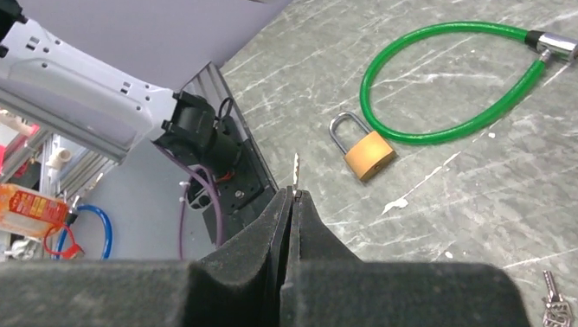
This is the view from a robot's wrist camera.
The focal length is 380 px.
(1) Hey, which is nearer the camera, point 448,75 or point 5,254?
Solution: point 448,75
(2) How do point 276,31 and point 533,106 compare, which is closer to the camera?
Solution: point 533,106
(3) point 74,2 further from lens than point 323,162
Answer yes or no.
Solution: yes
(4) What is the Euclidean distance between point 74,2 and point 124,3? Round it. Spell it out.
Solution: eight centimetres
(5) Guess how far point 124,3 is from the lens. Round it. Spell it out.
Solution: sixty-nine centimetres
